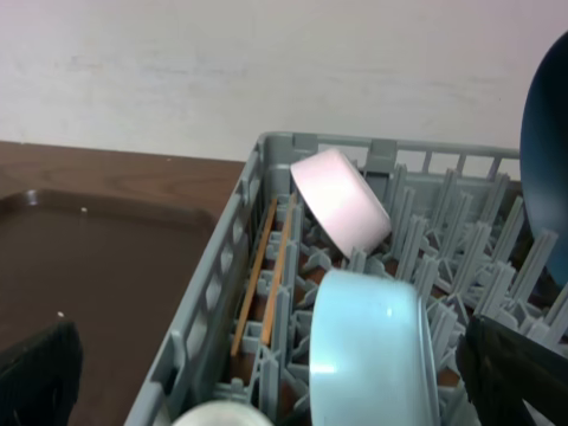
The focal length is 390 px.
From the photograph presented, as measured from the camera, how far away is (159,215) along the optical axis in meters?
0.480

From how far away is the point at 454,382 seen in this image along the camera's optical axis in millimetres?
294

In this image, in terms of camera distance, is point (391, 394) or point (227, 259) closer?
point (391, 394)

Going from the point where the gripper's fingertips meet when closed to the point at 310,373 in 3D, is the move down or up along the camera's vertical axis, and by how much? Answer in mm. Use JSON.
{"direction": "down", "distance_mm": 39}

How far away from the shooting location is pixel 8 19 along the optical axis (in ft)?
1.812

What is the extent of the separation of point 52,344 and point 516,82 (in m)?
0.604

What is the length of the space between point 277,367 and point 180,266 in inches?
8.68

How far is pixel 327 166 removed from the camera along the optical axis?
1.144 feet

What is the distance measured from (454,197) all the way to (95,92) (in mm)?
552

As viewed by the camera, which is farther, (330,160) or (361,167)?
(361,167)

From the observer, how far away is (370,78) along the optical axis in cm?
53.8

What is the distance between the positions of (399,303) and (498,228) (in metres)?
0.319

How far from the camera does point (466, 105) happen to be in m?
0.543

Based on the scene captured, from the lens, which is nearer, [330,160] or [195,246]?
[330,160]

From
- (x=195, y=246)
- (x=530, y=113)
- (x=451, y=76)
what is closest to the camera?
(x=530, y=113)

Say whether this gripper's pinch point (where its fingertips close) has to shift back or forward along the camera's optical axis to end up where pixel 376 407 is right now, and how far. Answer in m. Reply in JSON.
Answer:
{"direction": "forward", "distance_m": 0.075}

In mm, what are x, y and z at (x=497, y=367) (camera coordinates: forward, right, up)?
(82, 45, -32)

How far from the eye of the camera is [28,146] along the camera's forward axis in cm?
65.1

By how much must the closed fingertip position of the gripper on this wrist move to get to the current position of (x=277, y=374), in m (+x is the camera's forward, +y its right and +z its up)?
(0.119, 0.001, -0.055)

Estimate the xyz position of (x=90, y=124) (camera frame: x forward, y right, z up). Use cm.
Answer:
(62.5, -32.5, 14.8)

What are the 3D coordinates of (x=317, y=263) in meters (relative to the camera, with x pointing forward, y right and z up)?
(0.405, 0.035, -0.053)

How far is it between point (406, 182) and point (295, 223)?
19.8 cm

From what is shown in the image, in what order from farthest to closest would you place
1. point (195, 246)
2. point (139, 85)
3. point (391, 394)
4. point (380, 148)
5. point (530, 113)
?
point (139, 85) → point (380, 148) → point (195, 246) → point (530, 113) → point (391, 394)

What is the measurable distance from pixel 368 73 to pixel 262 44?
153mm

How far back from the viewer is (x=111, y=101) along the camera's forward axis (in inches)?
23.61

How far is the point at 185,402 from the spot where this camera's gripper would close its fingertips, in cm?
16.0

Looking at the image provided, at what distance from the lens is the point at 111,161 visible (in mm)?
614
